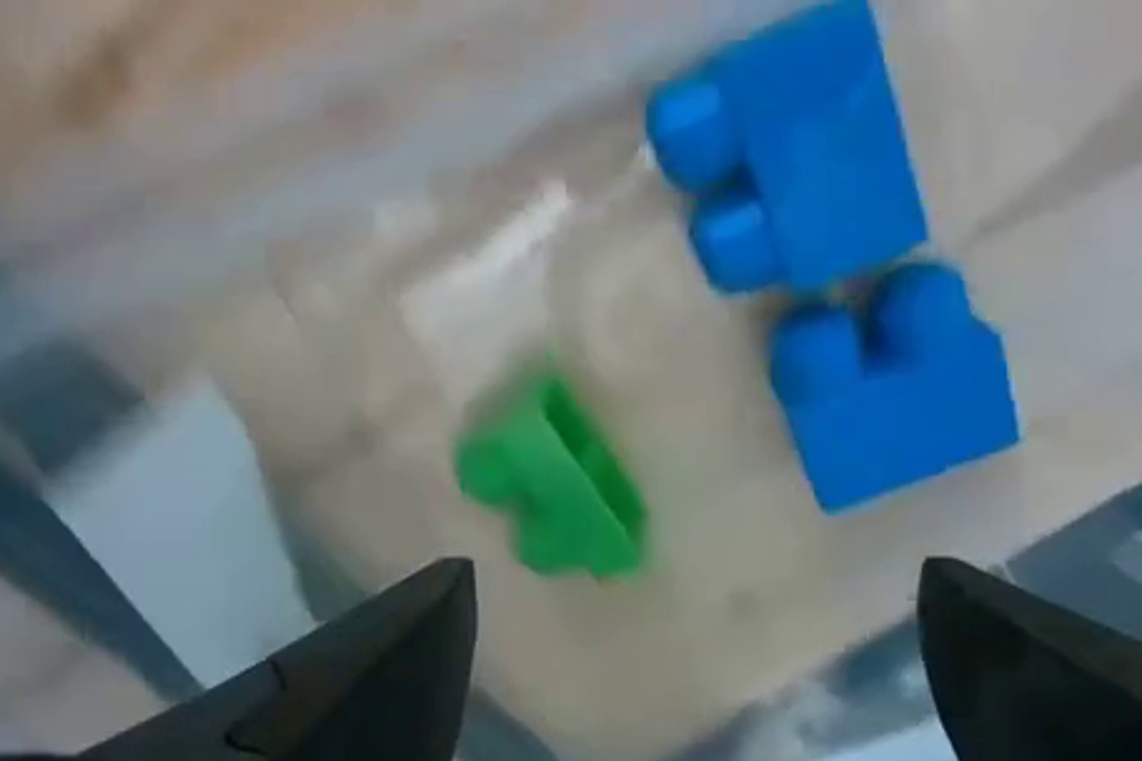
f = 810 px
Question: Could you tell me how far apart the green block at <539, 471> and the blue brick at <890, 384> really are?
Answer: roughly 106 millimeters

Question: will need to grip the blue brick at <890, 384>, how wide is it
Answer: roughly 64 millimeters

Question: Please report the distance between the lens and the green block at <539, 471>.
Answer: It's about 237 millimeters away.

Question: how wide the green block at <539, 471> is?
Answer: Roughly 39 millimeters.

